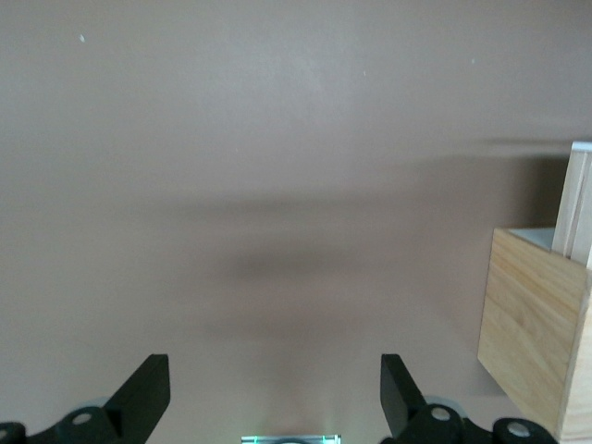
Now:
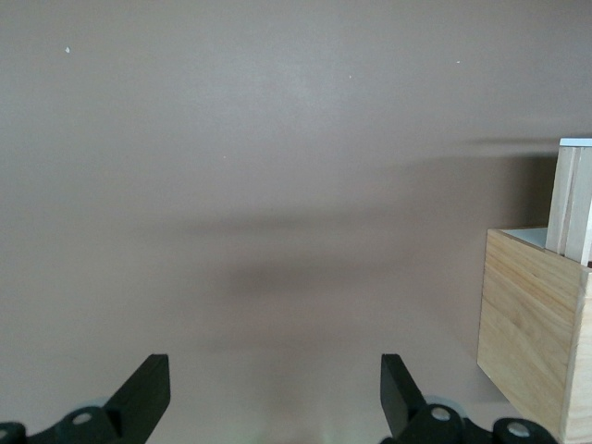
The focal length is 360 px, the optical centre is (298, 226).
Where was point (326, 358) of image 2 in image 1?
[330, 349]
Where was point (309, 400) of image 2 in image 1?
[312, 389]
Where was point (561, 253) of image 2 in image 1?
[567, 256]
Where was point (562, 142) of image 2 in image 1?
[574, 146]
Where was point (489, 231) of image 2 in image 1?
[496, 230]
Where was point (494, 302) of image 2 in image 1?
[497, 300]
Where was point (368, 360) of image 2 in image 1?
[370, 352]
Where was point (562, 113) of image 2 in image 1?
[575, 115]
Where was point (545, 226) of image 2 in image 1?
[552, 227]
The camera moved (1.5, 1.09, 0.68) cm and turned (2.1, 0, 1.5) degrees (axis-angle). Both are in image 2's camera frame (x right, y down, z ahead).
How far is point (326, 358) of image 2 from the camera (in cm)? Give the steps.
Same point in image 1: (330, 349)
Lens distortion: small
With the camera's turn undone = (330, 349) rotated by (-2.1, 0, -1.5) degrees = (334, 363)
Disparity in x = 334 - 326 = 8 px, too small to triangulate
Depth ≈ 64.0 cm
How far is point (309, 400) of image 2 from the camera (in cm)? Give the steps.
Same point in image 1: (312, 389)
Lens distortion: small
With the camera's turn undone = (312, 389) rotated by (-2.1, 0, -1.5) degrees = (317, 405)
Disparity in x = 317 - 309 = 8 px, too small to triangulate
Depth ≈ 66.2 cm
